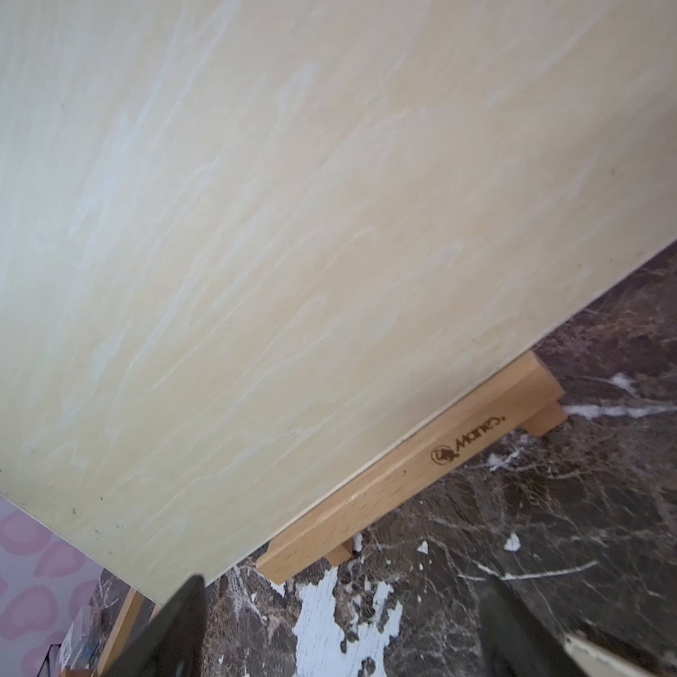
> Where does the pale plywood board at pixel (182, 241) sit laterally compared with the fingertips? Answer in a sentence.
Measured left/right from the fingertips, the pale plywood board at pixel (182, 241) sits 7.0 cm to the left.
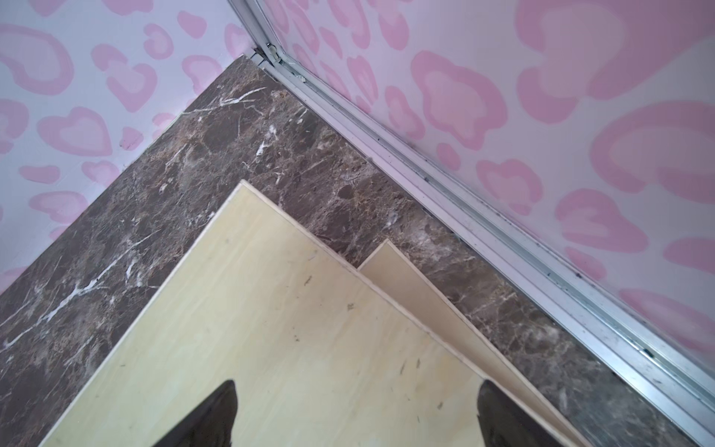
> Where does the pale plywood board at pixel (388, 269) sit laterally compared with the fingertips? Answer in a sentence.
Measured left/right from the fingertips, the pale plywood board at pixel (388, 269) sits 2.7 cm to the right.
